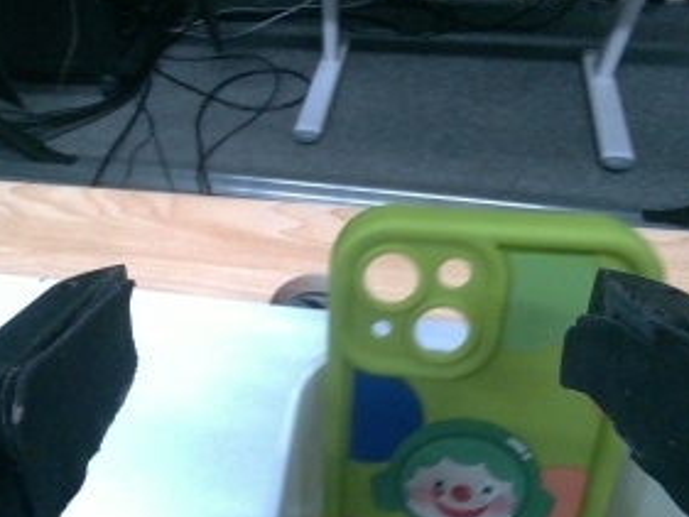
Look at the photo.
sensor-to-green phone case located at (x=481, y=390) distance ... 0.14 meters
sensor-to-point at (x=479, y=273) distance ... 0.13 meters
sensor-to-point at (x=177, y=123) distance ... 1.45 meters
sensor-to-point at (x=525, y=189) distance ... 1.29 meters
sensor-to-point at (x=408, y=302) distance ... 0.13 meters
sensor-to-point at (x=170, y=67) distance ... 1.63 meters
